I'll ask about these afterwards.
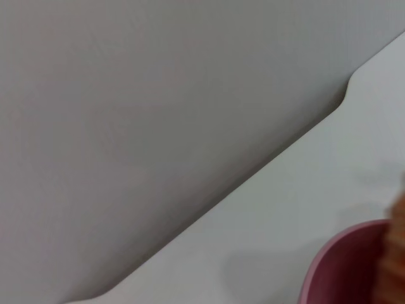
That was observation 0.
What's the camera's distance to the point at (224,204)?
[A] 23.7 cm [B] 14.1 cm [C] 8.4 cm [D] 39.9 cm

[D]

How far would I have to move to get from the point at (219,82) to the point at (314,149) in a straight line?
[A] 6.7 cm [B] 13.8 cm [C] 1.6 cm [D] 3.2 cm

[B]

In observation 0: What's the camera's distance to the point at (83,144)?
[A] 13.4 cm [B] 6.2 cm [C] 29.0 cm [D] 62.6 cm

[C]

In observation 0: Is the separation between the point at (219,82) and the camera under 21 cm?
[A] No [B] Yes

[A]

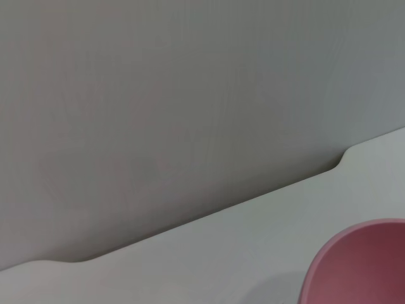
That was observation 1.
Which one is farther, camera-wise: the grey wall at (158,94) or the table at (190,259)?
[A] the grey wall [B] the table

[B]

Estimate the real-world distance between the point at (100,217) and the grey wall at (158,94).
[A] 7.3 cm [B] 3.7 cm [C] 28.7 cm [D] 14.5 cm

[D]

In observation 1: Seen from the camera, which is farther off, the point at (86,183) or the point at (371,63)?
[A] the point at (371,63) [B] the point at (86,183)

[A]

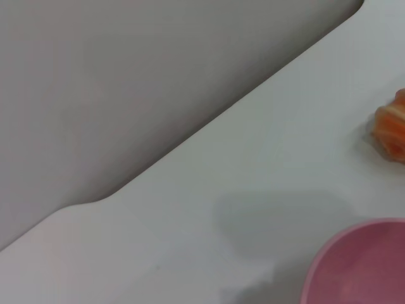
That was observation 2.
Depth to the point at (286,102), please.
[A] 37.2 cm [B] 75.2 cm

[A]

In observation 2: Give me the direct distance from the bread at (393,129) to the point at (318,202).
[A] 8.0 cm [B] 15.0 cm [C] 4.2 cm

[A]

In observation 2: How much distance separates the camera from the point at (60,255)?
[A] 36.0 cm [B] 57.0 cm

[A]

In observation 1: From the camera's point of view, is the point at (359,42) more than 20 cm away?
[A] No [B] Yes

[B]

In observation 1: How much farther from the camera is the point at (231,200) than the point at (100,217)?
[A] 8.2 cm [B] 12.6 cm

[A]

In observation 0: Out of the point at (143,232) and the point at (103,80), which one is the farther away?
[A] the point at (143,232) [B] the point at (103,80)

[A]

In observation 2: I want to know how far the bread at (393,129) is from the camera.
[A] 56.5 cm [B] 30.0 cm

[B]

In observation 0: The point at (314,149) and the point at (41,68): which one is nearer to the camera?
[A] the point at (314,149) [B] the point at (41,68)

[B]

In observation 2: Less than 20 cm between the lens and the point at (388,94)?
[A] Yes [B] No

[B]

